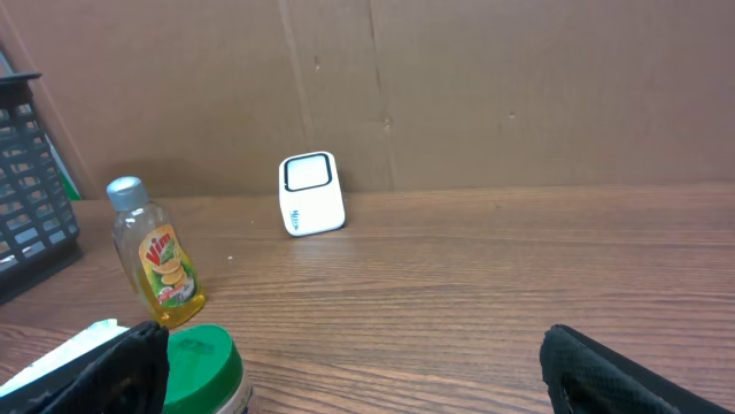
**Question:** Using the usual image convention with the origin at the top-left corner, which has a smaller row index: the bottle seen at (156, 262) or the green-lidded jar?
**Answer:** the bottle

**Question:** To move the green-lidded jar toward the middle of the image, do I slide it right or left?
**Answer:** right

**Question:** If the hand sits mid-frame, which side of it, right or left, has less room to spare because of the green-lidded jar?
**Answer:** left

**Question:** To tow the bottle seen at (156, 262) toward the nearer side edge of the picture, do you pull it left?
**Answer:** yes

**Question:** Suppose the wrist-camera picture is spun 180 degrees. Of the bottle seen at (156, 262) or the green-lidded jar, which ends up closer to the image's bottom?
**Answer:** the bottle

